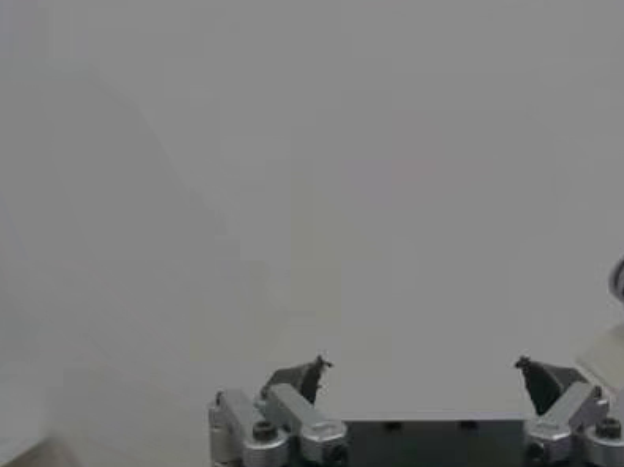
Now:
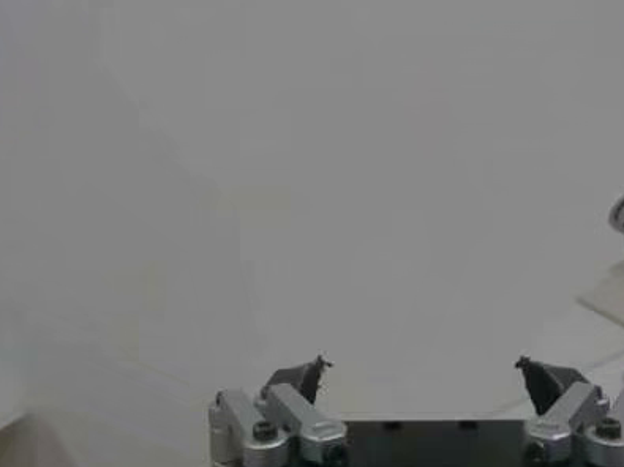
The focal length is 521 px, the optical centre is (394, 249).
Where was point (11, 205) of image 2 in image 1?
[38, 239]
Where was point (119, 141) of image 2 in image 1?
[142, 179]
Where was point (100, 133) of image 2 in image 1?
[124, 172]
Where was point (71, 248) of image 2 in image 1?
[94, 281]
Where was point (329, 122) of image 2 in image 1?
[343, 165]
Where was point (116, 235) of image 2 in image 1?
[136, 269]
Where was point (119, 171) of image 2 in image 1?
[141, 208]
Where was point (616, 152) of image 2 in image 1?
[622, 197]
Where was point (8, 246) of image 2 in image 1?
[34, 278]
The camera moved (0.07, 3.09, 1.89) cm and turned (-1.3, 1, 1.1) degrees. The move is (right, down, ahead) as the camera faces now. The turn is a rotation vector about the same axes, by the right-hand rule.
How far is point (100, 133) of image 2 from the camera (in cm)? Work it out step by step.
In image 1: (124, 172)
Lens distortion: small
Corrected for the turn = (124, 172) rotated by (1.3, -1, -1.1) degrees = (110, 164)
Disparity in y = 164 − 133 = 31 px
Pixels from centre = 164 − 249 = -85 px
Depth = (focal length × move down − pixels from centre × move ahead) / disparity = (521 × 3.09 − (-85) × 1.89) / 31 = (1609.89 − (-160.65)) / 31 = 1770.54 / 31 = 57.1 cm
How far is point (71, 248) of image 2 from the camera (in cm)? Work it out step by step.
In image 1: (94, 281)
Lens distortion: small
Corrected for the turn = (94, 281) rotated by (1.3, -1, -1.1) degrees = (83, 275)
Disparity in y = 275 − 248 = 27 px
Pixels from centre = 275 − 249 = 26 px
Depth = (focal length × move down − pixels from centre × move ahead) / disparity = (521 × 3.09 − 26 × 1.89) / 27 = (1609.89 − 49.14) / 27 = 1560.75 / 27 = 57.8 cm
